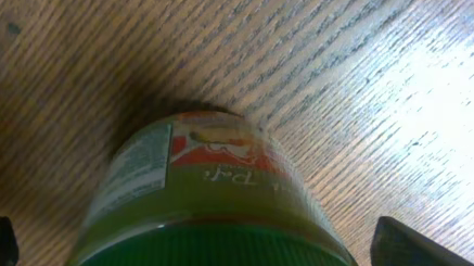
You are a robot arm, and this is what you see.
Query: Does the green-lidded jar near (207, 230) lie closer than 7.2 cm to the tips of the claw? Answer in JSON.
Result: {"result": true}
